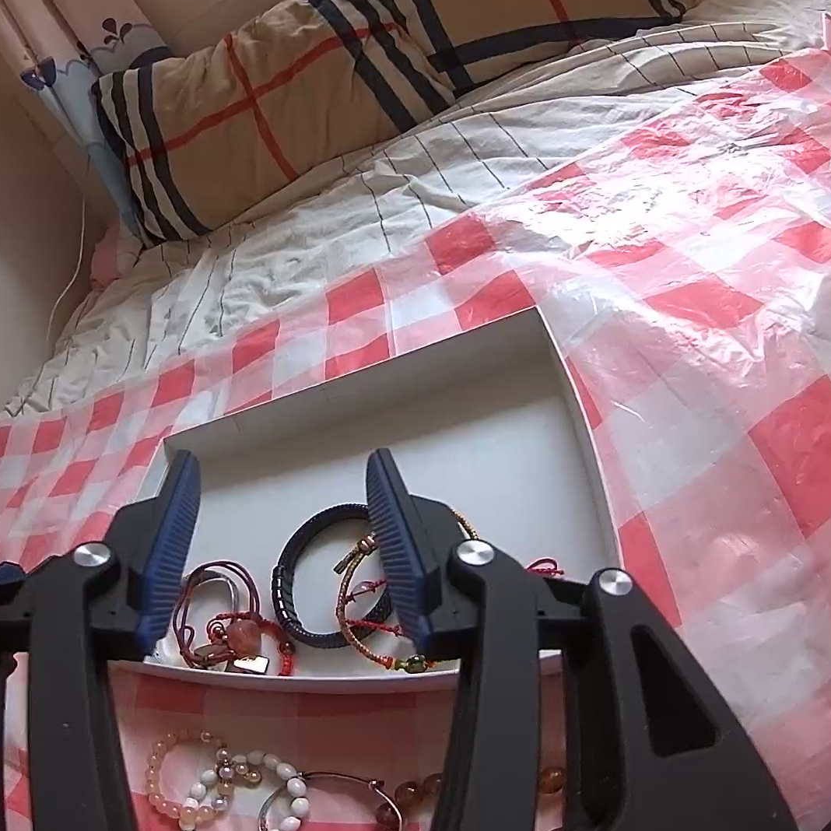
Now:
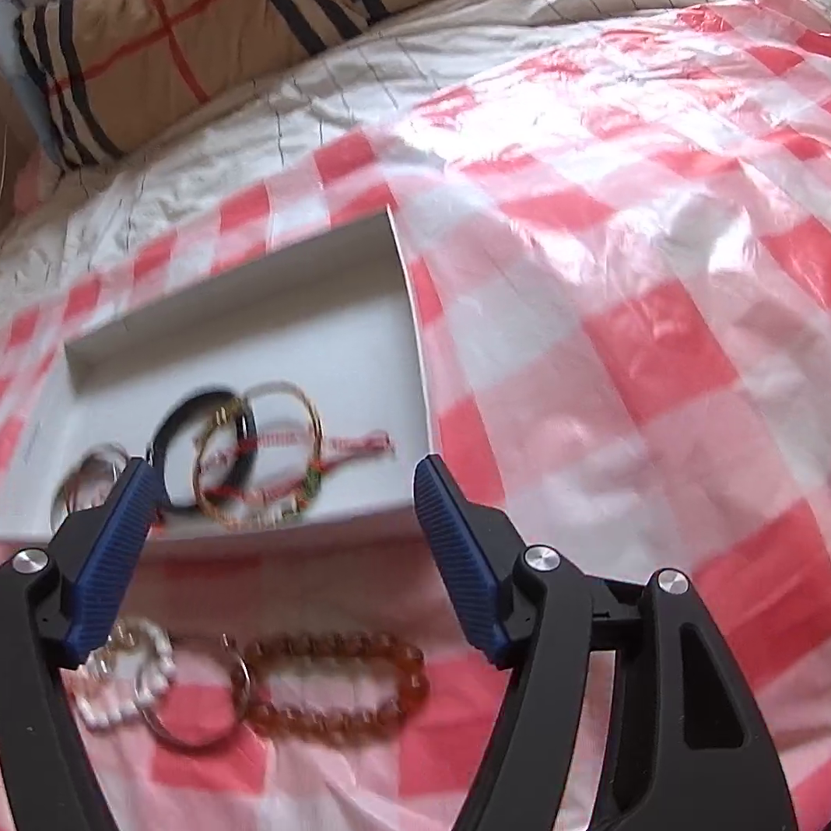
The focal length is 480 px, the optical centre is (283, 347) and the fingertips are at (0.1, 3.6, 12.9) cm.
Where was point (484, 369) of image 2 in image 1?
[651, 484]
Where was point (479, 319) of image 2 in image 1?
[641, 428]
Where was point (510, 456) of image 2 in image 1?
[684, 578]
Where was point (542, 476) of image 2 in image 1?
[716, 597]
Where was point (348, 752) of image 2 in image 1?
out of view
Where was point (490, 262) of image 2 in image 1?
[646, 364]
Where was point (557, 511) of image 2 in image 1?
[730, 632]
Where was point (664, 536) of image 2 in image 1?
[824, 642]
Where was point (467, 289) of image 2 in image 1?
[624, 395]
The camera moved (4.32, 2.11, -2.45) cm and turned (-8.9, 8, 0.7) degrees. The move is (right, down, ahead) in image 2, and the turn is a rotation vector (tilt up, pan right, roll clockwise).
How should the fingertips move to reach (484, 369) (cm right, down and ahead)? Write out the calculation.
In image 1: (651, 484)
Lens distortion: too large to triangulate
Estimated depth ≈ 20.3 cm
Right of the camera ≈ 9.1 cm
Down from the camera ≈ 1.0 cm
Offset = (right, down, depth) − fingertips = (9.1, 1.0, 20.3) − (0.1, 3.6, 12.9) = (9.0, -2.6, 7.4) cm
Is that point where the fingertips would close? no
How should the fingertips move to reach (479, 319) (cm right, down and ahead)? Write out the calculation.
In image 1: (641, 428)
Lens distortion: too large to triangulate
Estimated depth ≈ 21.9 cm
Right of the camera ≈ 9.5 cm
Down from the camera ≈ -1.4 cm
Offset = (right, down, depth) − fingertips = (9.5, -1.4, 21.9) − (0.1, 3.6, 12.9) = (9.4, -5.0, 9.0) cm
Is that point where the fingertips would close? no
